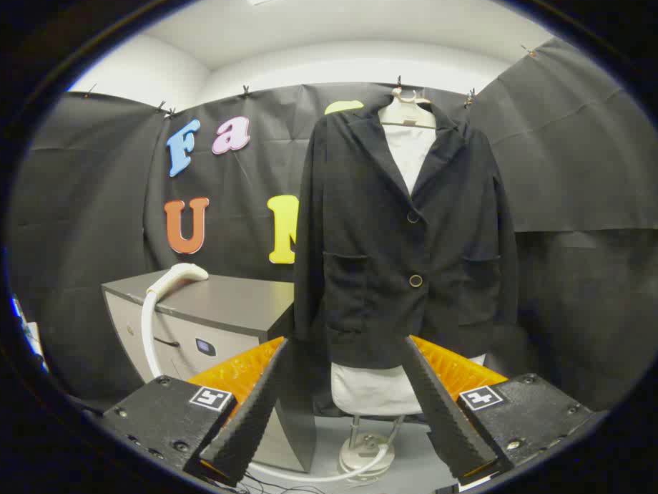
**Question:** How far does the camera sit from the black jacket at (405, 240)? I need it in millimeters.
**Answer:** approx. 388 millimeters

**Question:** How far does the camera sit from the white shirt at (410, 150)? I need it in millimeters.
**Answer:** approx. 399 millimeters

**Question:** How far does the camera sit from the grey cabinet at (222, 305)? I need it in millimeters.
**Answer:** approx. 421 millimeters

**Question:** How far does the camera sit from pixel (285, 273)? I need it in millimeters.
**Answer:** approx. 957 millimeters

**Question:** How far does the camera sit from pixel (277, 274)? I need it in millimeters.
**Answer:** approx. 956 millimeters

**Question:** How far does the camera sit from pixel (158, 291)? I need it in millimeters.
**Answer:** approx. 387 millimeters

